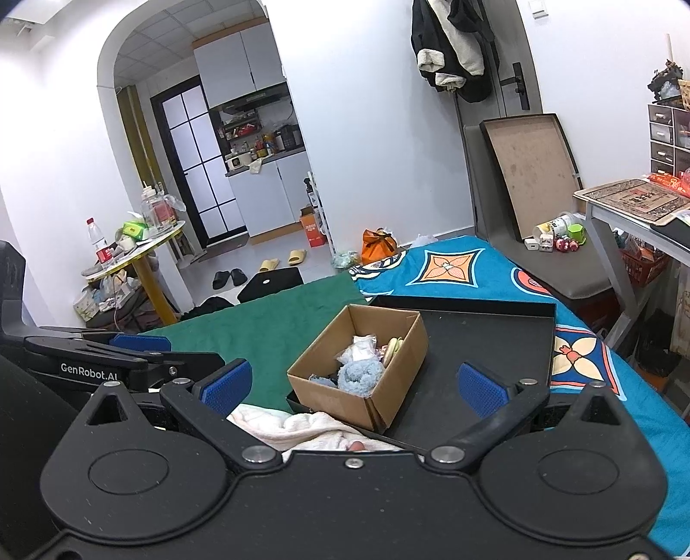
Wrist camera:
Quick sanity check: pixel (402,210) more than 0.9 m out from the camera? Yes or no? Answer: Yes
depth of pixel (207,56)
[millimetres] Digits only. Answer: 2292
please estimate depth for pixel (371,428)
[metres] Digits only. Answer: 0.437
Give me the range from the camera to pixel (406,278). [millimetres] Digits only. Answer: 865
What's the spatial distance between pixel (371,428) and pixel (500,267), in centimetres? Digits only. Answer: 54.3
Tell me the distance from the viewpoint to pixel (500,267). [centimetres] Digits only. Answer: 76.8
